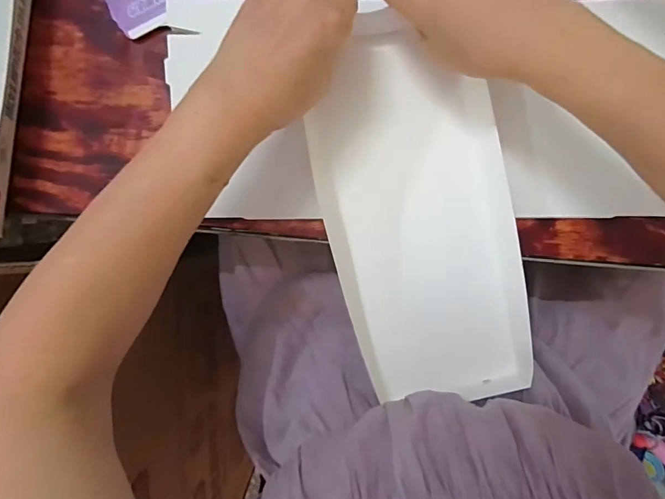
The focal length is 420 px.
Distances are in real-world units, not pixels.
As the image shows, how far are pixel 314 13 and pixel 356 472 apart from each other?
0.282 metres

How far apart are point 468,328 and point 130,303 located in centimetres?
27.9

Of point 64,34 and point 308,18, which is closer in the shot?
point 308,18

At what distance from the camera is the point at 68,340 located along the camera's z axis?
24.2cm

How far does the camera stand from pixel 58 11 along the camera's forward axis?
374 mm

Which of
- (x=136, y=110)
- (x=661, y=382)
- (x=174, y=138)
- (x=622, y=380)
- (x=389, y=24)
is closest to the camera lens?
(x=174, y=138)

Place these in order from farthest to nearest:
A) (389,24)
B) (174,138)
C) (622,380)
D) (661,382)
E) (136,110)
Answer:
1. (661,382)
2. (622,380)
3. (136,110)
4. (389,24)
5. (174,138)

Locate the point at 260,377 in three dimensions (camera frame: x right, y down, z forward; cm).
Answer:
(-7.9, 14.4, 47.9)

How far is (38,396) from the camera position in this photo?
9.22 inches

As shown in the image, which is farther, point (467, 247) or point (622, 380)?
point (622, 380)

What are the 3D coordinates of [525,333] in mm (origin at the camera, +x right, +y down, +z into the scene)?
(168, 72, 349)

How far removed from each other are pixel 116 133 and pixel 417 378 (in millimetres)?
352

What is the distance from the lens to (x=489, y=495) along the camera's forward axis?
0.228 m

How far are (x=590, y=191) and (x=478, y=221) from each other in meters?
0.110

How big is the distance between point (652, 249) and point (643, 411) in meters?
0.376

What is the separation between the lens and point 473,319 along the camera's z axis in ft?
1.250

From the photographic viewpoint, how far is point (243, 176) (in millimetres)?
362

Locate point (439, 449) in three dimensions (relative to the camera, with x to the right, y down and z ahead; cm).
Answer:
(6.9, 12.8, 26.3)

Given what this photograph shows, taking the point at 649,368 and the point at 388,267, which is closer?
the point at 388,267

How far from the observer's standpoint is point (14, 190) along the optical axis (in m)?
0.386

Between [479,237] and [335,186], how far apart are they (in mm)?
136

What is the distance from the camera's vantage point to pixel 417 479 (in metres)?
0.238

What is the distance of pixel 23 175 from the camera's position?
389mm
